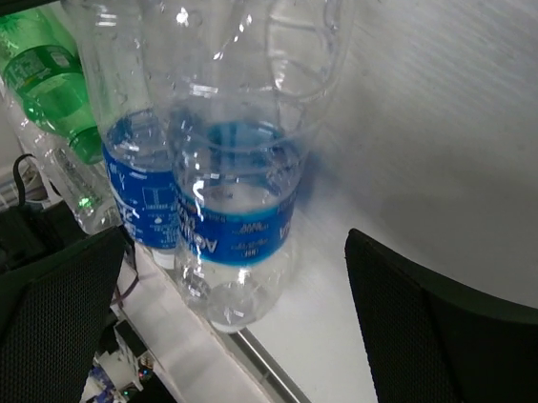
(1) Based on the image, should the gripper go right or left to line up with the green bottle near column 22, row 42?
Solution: left
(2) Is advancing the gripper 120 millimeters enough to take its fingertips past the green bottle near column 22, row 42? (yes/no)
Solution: no
